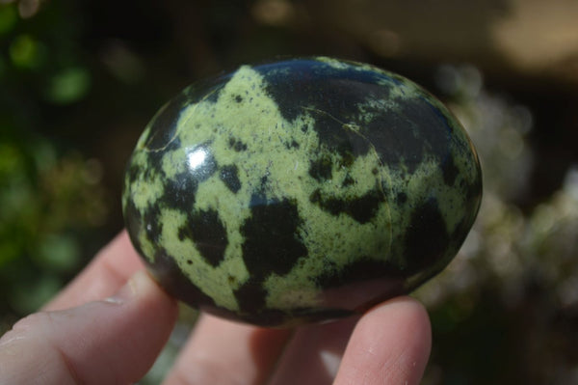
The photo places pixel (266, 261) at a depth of 17.1cm.
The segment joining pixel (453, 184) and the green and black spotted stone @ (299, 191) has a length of 3.1cm.
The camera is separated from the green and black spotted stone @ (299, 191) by 16.8cm.
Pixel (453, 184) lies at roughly 17.5cm from the camera.
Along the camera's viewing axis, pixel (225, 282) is 17.5cm out.
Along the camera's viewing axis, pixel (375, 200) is 16.9cm out.
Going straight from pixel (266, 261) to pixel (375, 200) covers 2.4cm.
